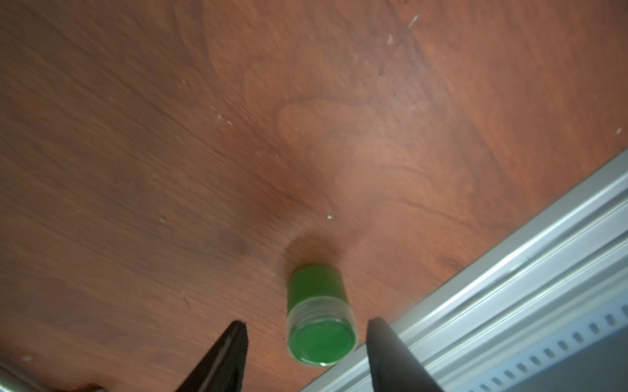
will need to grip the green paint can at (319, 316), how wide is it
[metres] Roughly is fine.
Approximately 0.03 metres
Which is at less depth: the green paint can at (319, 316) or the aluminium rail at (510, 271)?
The green paint can
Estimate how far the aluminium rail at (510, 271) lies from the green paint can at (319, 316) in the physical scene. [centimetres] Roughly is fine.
Approximately 13 centimetres
